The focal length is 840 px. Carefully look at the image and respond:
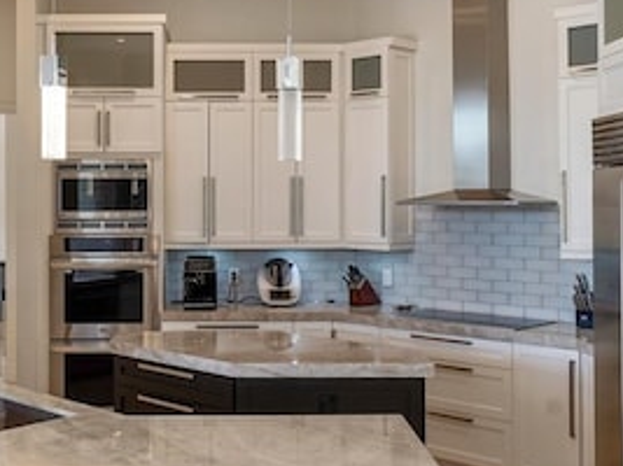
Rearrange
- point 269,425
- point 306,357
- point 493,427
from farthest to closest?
point 493,427 > point 306,357 > point 269,425

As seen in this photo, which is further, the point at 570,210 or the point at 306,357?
the point at 570,210

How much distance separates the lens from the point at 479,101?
207 inches

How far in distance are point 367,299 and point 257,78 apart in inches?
65.2

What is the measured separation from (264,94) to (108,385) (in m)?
2.19

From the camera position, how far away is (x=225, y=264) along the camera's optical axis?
5943 mm

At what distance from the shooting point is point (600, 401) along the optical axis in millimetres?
4091

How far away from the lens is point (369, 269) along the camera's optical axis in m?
5.93

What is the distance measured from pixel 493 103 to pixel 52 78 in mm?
3474

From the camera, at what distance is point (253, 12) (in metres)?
5.93

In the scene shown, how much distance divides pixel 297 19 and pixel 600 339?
10.1 feet

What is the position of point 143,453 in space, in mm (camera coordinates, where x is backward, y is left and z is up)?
(-2310, 465, -604)

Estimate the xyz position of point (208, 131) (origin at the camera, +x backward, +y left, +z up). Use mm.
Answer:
(-5610, 697, 683)

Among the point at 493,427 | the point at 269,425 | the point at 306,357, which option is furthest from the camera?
the point at 493,427

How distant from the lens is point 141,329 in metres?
5.49

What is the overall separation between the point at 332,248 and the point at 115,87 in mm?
1811

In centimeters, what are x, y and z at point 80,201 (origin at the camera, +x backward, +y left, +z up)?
(-547, 153, 21)

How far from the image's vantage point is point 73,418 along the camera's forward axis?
267 centimetres

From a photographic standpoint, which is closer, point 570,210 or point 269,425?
point 269,425

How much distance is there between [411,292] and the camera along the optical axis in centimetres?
578

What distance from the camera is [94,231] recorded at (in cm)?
546

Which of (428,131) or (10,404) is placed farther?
(428,131)

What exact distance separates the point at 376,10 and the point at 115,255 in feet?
8.06
